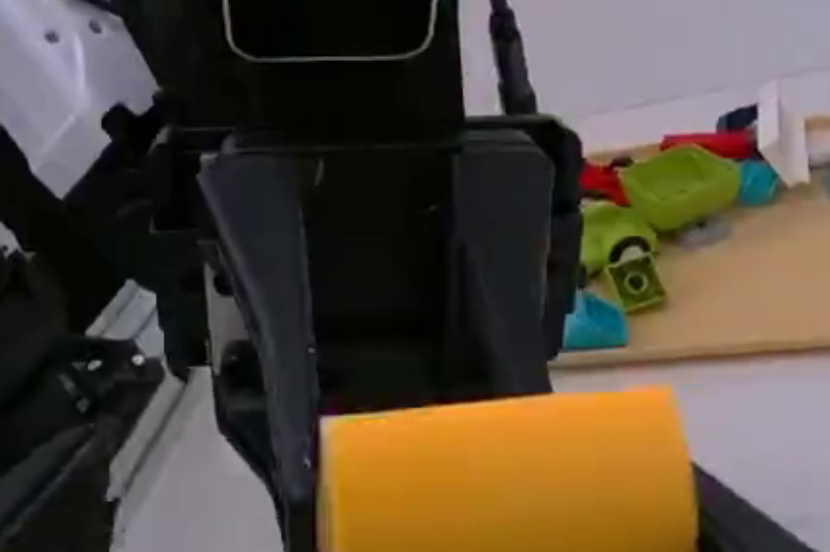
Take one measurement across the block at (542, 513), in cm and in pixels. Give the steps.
Physical size ≈ 3.3 cm
Edge pixels: (325, 513), (696, 513)
Apparent size = 696 - 325 = 371 px
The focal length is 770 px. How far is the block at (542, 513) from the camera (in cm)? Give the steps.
Depth = focal length × physical size / apparent size = 770 × 3.3 / 371 = 6.8 cm
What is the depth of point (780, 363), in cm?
43.9
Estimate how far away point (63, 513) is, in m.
0.080
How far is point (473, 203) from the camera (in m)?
0.153
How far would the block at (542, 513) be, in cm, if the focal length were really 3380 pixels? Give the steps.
Depth = focal length × physical size / apparent size = 3380 × 3.3 / 371 = 30.1 cm
